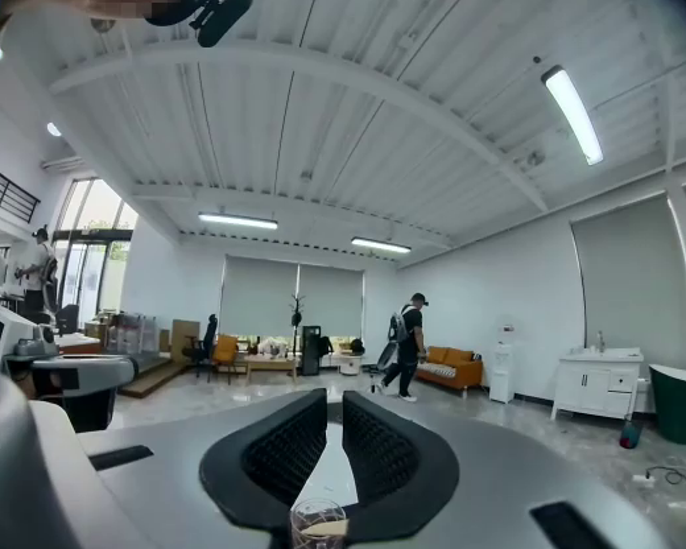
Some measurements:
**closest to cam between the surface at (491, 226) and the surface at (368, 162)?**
surface at (368, 162)

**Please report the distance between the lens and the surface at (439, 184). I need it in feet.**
7.6

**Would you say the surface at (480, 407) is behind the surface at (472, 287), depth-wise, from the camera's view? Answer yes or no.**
No.

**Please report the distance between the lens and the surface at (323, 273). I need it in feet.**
16.0

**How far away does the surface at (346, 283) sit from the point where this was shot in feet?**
16.6

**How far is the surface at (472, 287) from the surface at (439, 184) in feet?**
6.7

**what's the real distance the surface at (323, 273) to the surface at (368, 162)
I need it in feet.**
10.4

